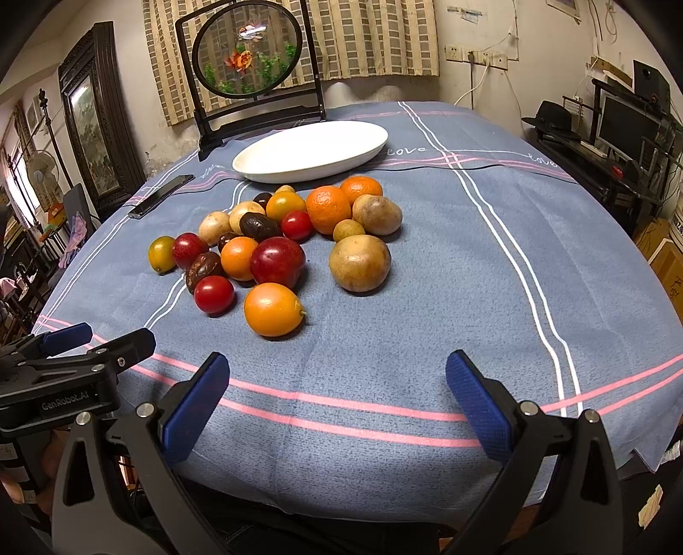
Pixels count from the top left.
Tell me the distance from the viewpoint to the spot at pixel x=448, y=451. Its depth is about 9.6 cm.
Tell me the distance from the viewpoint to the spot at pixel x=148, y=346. Its depth is about 12.7 cm.
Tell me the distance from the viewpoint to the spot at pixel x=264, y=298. Its depth is about 16.0 cm.
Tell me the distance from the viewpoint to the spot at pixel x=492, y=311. Its depth is about 15.6 cm.
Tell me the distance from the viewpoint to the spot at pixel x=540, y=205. Its depth is about 23.4 cm.
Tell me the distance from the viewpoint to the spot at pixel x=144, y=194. Its depth is about 46.2 cm.
